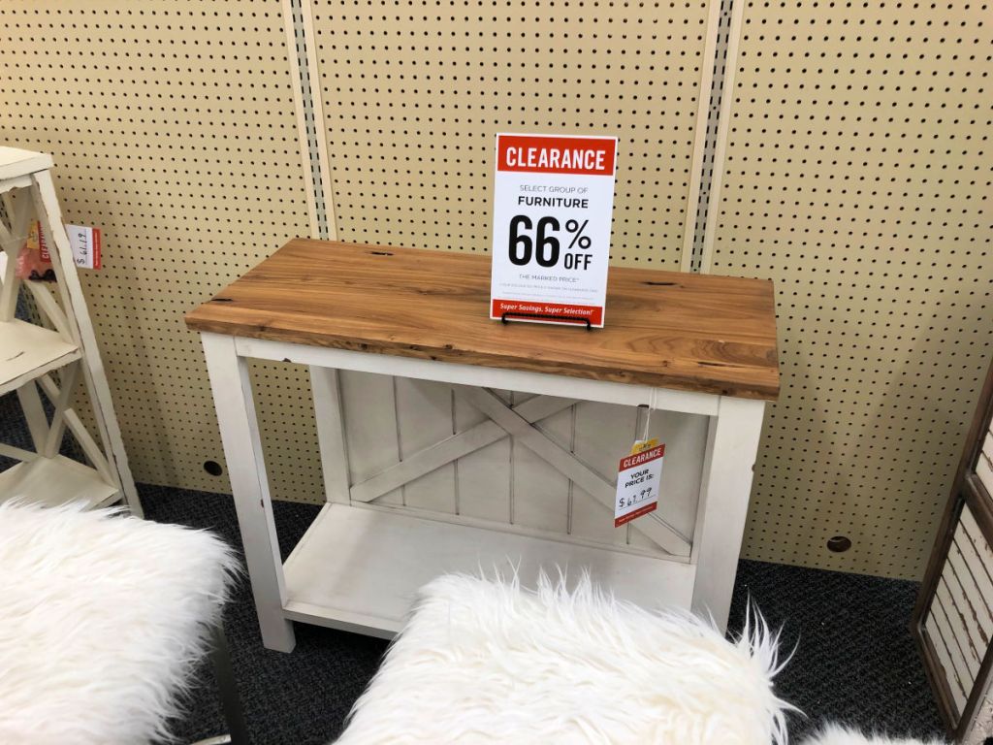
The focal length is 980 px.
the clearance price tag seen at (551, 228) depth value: 5 feet.
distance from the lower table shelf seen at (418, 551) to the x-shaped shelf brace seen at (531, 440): 1 foot.
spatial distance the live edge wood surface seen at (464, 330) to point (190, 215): 3 feet.
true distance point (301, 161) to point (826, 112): 3 feet.
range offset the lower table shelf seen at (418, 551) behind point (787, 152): 1 foot.
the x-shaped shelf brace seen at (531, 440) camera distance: 6 feet.
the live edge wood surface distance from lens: 5 feet.
